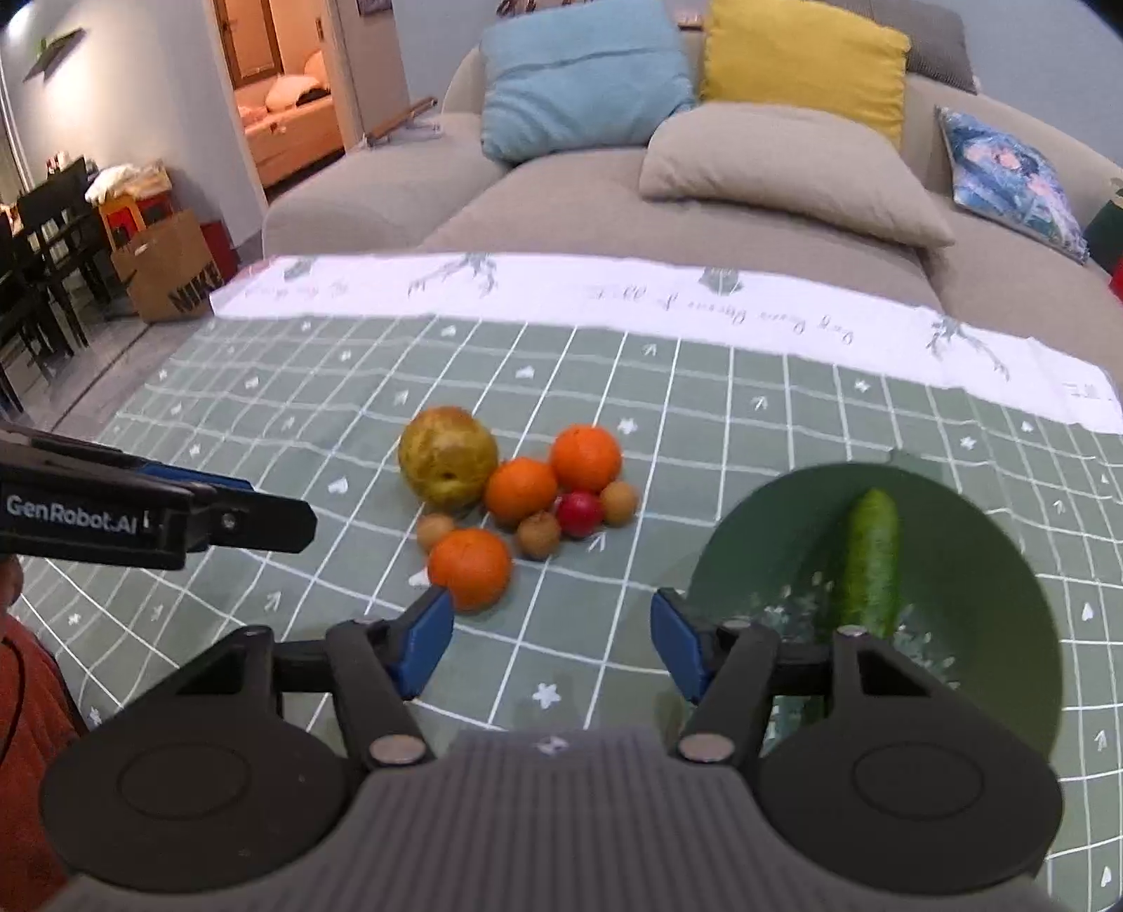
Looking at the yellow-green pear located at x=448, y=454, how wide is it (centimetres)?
6.2 cm

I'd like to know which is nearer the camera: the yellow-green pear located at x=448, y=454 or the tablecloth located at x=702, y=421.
the yellow-green pear

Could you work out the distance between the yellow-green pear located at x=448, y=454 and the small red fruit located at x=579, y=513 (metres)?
0.082 m

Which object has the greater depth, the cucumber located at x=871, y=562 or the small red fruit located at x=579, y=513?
the small red fruit

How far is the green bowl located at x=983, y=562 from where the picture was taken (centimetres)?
20.2 cm

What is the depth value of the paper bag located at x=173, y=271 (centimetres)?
139.8 cm

